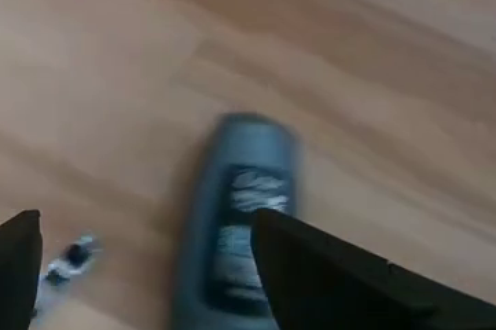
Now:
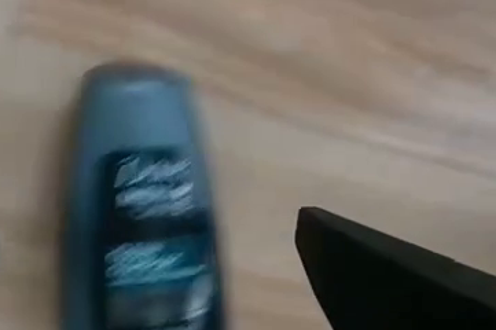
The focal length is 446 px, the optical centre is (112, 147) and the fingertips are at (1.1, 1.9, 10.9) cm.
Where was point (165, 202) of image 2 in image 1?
[266, 204]
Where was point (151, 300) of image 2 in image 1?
[243, 267]
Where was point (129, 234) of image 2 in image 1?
[239, 219]
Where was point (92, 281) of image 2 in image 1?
[208, 244]
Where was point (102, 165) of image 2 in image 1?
[226, 171]
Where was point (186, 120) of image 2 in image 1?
[288, 155]
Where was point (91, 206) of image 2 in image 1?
[215, 196]
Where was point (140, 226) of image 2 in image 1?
[247, 215]
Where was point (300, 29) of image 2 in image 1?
[382, 112]
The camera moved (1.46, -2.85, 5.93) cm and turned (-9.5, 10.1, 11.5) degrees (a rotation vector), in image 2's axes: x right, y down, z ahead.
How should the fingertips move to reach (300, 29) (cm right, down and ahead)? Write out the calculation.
Match in image 1: (382, 112)
Lens distortion: small
With the camera's turn undone = (382, 112) rotated by (9.5, -10.1, -11.5) degrees = (273, -1)
Parallax in y = -1 - 29 = -30 px
Pixels from centre = -1 - 147 = -148 px
Depth = (focal length * move down - pixels from centre * move ahead) / parallax = (446 * (-2.85) - (-148) * 5.93) / (-30) = (-1271.1 - (-877.64)) / (-30) = -393.46 / (-30) = 13.1 cm
Right of the camera = (x - centre x) * depth / focal length = (300 - 112) * 13.1 / 446 = 5.5 cm
Down from the camera = (y - centre y) * depth / focal length = (29 - 147) * 13.1 / 446 = -3.5 cm
Offset = (right, down, depth) - fingertips = (5.5, -3.5, 13.1) - (1.1, 1.9, 10.9) = (4.4, -5.4, 2.2) cm
Would the fingertips close on that exact spot? no
